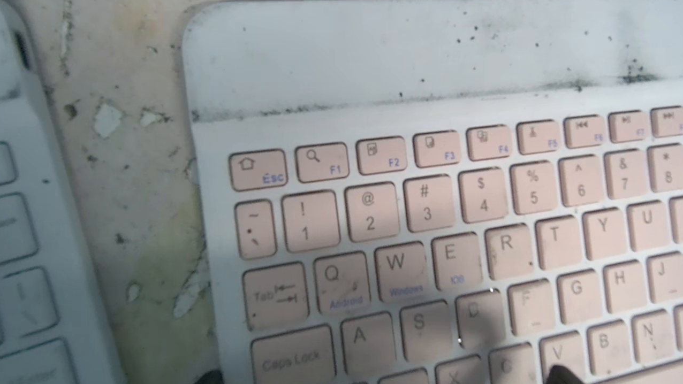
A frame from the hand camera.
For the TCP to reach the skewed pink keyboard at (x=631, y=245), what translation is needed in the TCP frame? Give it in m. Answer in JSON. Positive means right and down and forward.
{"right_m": 0.080, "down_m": -0.010, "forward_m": 0.032}
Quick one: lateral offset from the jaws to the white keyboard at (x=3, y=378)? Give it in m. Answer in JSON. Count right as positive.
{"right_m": -0.091}
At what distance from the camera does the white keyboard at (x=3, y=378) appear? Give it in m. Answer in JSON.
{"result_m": 0.084}
